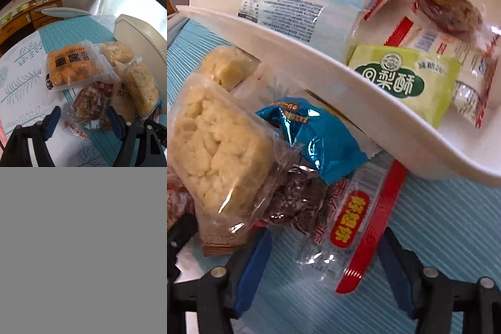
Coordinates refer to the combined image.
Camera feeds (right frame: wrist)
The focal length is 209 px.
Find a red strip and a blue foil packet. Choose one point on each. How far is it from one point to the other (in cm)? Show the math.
Red strip: at (357, 224), depth ~ 11.2 cm
Blue foil packet: at (320, 142), depth ~ 10.9 cm
Gap across the image ~ 4.9 cm
Depth gap = 11.2 - 10.9 = 0.3 cm
Straight-line distance = sqrt(gap across the image**2 + depth gap**2) = sqrt(4.9**2 + 0.3**2) = 4.9 cm
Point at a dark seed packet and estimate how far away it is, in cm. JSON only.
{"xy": [303, 197], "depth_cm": 12.1}
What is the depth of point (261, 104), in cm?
16.6
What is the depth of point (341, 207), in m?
0.116
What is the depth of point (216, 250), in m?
0.147
